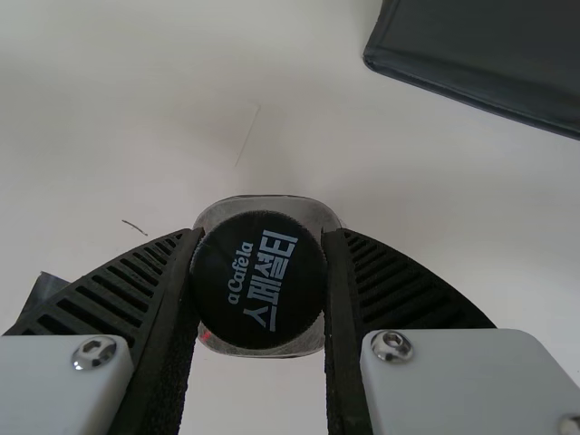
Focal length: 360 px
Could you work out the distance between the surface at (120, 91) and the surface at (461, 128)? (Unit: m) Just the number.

0.268

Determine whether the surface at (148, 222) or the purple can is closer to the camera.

No purple can in this image.

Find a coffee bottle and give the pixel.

(259, 280)

